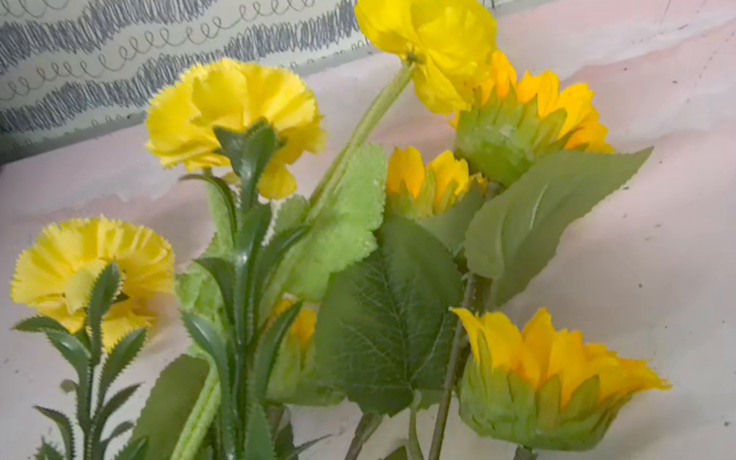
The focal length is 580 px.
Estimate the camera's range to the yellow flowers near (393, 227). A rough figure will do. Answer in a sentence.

From the viewpoint of this photo, the yellow flowers near (393, 227) is 25 cm away.

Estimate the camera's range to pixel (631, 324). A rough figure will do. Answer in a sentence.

From the viewpoint of this photo, pixel (631, 324) is 24 cm away.

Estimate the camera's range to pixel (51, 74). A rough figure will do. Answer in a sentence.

From the viewpoint of this photo, pixel (51, 74) is 51 cm away.

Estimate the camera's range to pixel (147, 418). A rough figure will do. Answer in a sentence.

From the viewpoint of this photo, pixel (147, 418) is 28 cm away.

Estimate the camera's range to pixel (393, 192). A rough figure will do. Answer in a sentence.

From the viewpoint of this photo, pixel (393, 192) is 26 cm away.

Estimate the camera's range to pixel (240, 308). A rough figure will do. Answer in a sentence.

From the viewpoint of this photo, pixel (240, 308) is 23 cm away.

